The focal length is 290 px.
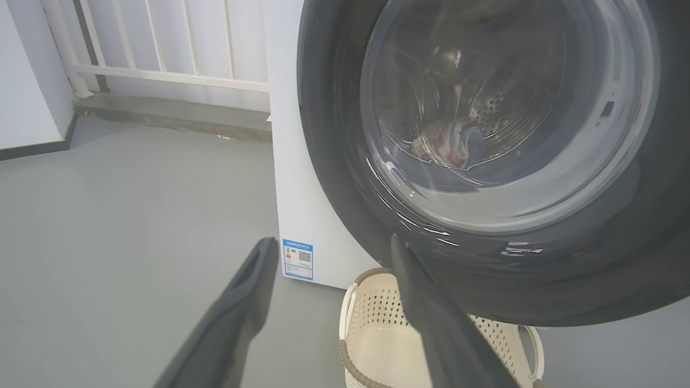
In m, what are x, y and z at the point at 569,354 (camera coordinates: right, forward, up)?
(0.471, 0.570, -0.334)

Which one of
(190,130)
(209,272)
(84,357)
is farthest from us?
(190,130)

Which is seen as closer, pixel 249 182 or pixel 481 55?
pixel 481 55

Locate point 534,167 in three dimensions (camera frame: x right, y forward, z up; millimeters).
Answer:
(297, 453, 42)

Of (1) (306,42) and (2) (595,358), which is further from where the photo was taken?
(2) (595,358)

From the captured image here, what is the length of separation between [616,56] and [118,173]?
1.422 meters

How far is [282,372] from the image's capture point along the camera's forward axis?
19.87 inches

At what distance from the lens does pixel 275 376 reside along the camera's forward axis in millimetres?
498

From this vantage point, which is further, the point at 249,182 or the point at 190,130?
the point at 190,130

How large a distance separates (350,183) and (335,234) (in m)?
0.145

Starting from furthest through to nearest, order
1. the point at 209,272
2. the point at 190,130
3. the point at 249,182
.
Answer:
the point at 190,130 → the point at 249,182 → the point at 209,272

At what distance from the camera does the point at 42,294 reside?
1.995ft

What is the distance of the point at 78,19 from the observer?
4.679 ft

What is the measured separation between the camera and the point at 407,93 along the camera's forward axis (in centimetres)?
43.3

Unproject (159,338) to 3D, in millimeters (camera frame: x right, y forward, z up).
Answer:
(-364, 545, -284)

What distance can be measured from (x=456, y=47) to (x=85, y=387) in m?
0.792

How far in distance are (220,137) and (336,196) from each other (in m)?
1.148

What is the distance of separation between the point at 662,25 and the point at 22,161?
6.101 feet

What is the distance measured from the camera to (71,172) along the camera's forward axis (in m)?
1.083

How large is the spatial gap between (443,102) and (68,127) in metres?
1.760

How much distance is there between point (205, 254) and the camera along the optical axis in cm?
75.7

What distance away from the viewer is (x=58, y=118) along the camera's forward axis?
50.06 inches

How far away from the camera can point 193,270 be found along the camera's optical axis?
2.318ft
